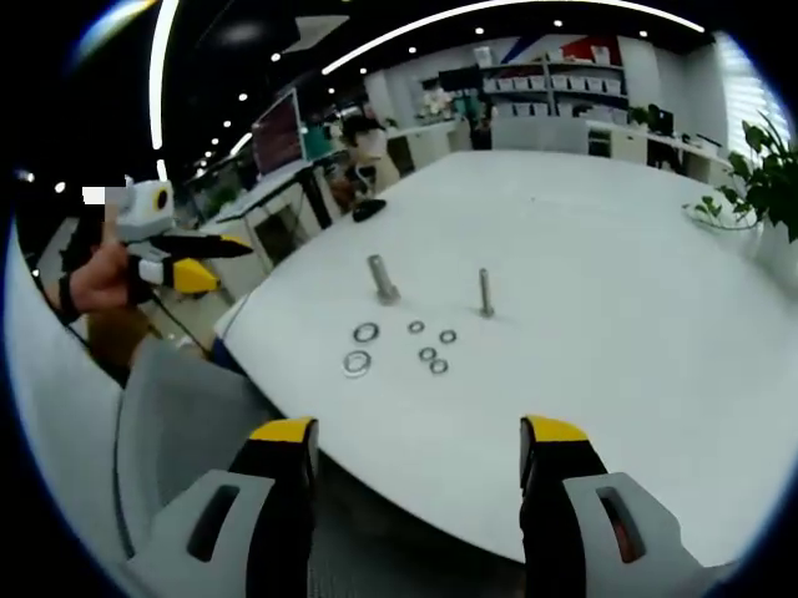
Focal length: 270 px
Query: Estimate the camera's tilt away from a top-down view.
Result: 53°
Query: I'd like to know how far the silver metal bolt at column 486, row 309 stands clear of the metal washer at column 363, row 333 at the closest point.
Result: 13 cm
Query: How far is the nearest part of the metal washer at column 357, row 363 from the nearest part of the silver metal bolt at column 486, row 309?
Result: 14 cm
